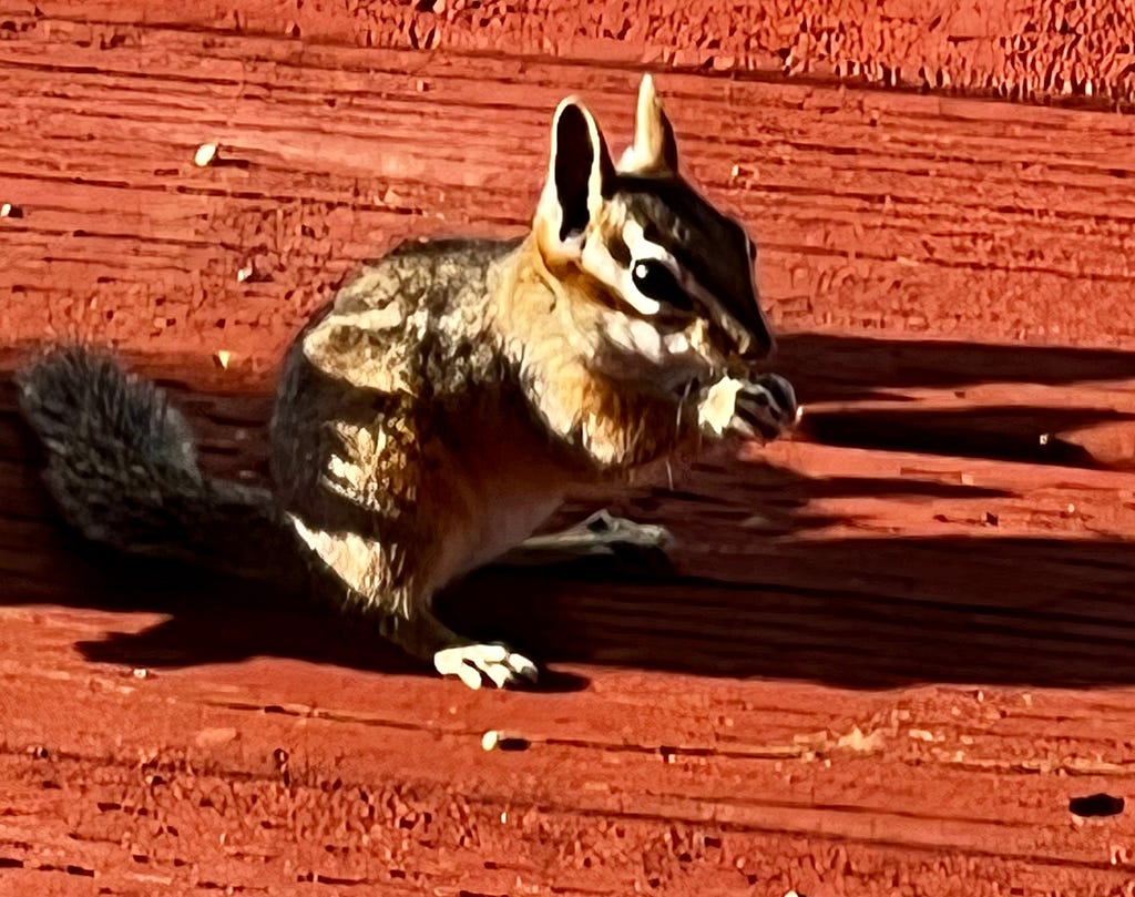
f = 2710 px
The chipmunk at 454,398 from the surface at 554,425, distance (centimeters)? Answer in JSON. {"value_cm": 1.4}
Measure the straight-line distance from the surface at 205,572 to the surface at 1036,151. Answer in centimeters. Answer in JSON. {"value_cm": 16.0}
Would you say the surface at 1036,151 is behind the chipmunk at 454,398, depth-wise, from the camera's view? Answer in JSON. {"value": true}
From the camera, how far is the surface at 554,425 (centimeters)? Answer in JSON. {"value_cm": 36.1}
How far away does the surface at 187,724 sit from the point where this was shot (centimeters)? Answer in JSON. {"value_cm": 36.3}
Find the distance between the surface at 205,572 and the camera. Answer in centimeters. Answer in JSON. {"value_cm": 37.8}
